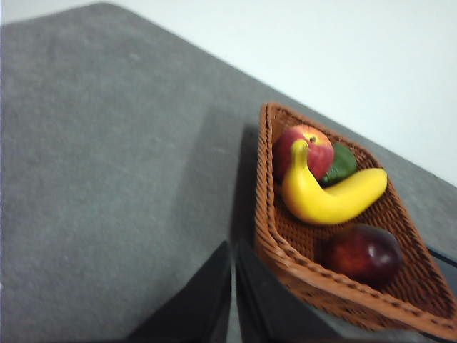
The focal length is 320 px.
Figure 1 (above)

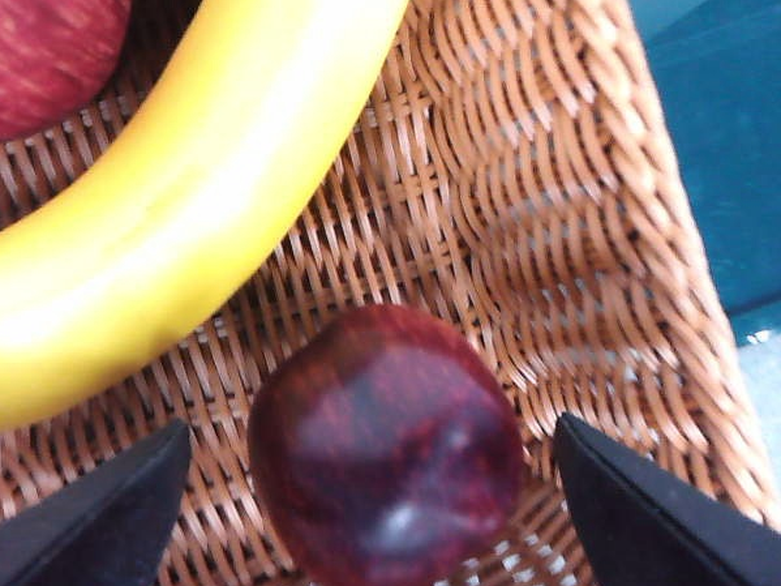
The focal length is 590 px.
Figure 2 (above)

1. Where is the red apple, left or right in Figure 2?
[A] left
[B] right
[A] left
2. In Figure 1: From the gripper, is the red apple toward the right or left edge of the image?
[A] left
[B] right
[B] right
